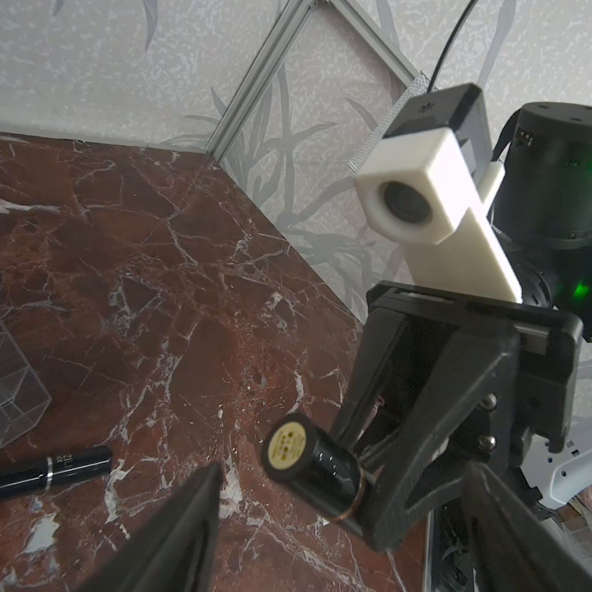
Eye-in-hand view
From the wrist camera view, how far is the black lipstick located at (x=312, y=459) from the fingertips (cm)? around 1.2 centimeters
